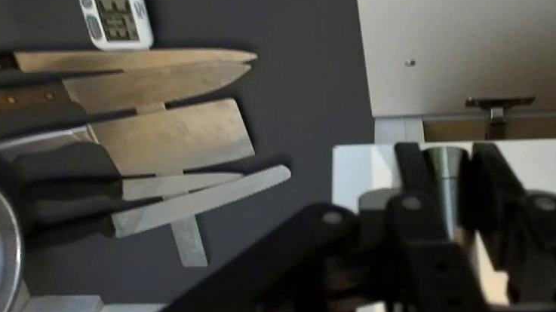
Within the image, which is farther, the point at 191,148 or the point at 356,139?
the point at 191,148

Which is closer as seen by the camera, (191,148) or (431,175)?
(431,175)

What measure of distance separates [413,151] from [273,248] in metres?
0.063

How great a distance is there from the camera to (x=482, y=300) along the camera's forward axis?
8.7 cm

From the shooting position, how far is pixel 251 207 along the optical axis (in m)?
0.698

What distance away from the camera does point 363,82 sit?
1.860ft

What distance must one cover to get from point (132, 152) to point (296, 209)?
0.204 m

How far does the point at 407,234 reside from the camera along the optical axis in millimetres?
111

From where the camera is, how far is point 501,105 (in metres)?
0.533

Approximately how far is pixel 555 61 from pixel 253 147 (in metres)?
0.336

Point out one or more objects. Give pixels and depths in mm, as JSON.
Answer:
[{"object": "timer", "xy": [113, 6], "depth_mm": 543}]

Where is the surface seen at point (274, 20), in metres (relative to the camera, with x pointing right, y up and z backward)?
(-0.003, 0.134, -0.544)

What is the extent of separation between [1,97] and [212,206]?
260mm

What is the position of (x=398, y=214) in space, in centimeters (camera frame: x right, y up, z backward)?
(2.7, -1.3, -12.1)

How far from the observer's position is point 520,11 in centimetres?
38.1

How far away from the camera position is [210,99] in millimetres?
610

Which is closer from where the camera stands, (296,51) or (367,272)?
(367,272)

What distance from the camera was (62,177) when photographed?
709mm
